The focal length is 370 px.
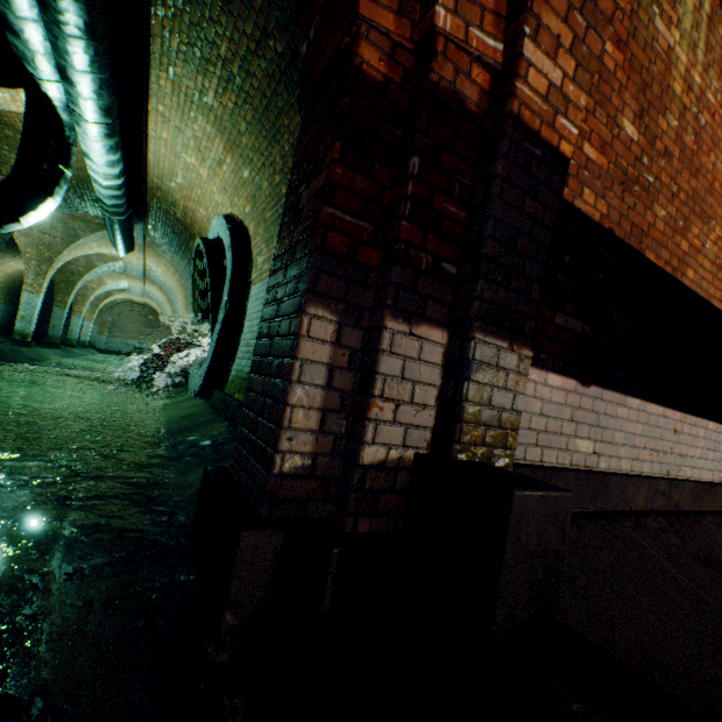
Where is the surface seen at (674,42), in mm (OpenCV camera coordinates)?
(2412, -2446, 2919)

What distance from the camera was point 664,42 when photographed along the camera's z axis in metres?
2.83

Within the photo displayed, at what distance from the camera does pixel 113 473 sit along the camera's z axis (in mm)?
2920

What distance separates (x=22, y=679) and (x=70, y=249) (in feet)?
51.2

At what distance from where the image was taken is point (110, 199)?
7.25 meters

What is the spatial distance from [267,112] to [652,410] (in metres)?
4.83

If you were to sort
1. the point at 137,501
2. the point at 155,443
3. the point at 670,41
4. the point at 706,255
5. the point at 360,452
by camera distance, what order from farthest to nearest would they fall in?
1. the point at 155,443
2. the point at 706,255
3. the point at 670,41
4. the point at 137,501
5. the point at 360,452

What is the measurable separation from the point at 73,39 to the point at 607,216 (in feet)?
16.1

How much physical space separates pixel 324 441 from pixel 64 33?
466 cm

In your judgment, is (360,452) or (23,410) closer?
(360,452)

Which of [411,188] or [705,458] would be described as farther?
[705,458]

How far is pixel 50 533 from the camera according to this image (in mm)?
1894

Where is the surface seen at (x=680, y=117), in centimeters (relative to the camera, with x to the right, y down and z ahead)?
(254, -193, 301)

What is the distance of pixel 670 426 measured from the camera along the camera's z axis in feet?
10.1

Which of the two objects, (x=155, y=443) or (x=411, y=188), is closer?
(x=411, y=188)

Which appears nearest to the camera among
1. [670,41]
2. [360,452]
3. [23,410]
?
[360,452]

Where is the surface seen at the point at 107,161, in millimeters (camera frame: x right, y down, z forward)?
(-3953, -3105, 5802)

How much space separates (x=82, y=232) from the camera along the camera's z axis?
12.3 metres

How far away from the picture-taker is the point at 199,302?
24.5ft

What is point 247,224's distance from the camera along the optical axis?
6.00 m

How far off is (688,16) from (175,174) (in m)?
7.76

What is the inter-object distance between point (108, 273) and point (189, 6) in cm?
1822

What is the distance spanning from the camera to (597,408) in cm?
252
